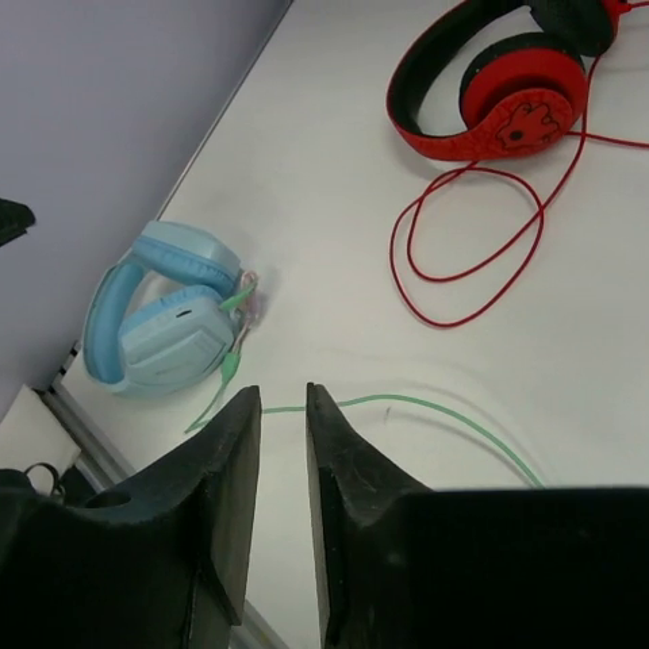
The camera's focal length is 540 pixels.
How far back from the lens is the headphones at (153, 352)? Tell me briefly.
Roughly 19.0 inches.
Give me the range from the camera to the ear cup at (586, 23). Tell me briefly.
That's 15.2 inches.
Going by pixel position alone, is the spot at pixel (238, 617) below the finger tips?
Yes.
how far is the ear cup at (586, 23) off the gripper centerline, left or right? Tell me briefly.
About 8.5 inches right.
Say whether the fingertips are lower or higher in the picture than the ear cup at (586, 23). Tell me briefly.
In the picture, the fingertips appear lower than the ear cup at (586, 23).
